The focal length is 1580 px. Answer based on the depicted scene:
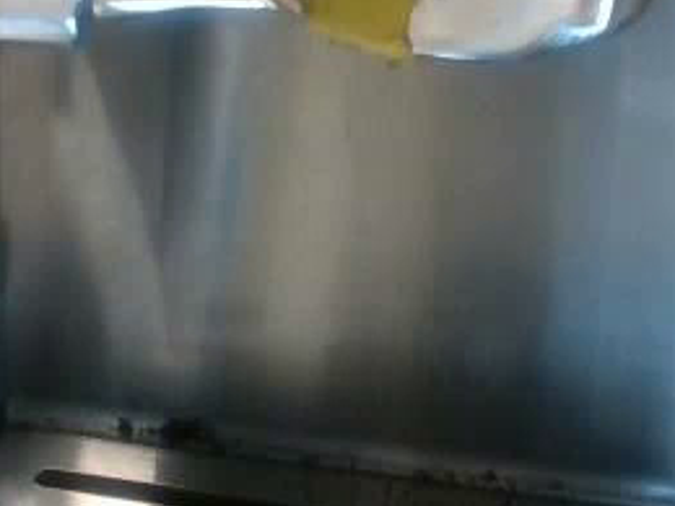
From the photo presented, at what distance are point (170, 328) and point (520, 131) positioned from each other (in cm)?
8.2

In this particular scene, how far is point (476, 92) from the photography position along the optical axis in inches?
10.85

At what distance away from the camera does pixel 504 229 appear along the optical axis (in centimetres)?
28.8

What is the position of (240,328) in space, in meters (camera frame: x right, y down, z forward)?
(-0.019, 0.015, 0.309)

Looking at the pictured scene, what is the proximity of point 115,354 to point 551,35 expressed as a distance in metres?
0.137

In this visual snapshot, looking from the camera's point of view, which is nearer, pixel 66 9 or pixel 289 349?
pixel 66 9

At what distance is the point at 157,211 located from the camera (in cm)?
29.8

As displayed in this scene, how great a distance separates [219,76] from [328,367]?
0.064 meters

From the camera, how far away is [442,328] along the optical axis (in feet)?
0.985

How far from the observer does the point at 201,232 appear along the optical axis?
29.9 cm

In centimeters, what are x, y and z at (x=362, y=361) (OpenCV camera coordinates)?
(0.5, 2.1, 30.7)

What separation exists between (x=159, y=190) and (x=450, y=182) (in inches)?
2.16

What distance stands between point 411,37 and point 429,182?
79 mm

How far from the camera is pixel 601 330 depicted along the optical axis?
0.295 metres

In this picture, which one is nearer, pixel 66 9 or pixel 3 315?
pixel 66 9

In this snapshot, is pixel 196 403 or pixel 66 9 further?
pixel 196 403

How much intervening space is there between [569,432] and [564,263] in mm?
36

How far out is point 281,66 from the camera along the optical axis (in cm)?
27.9

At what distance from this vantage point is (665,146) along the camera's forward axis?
0.275 meters

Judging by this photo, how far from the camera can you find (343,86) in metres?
0.279

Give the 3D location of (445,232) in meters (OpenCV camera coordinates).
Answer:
(0.020, -0.004, 0.290)
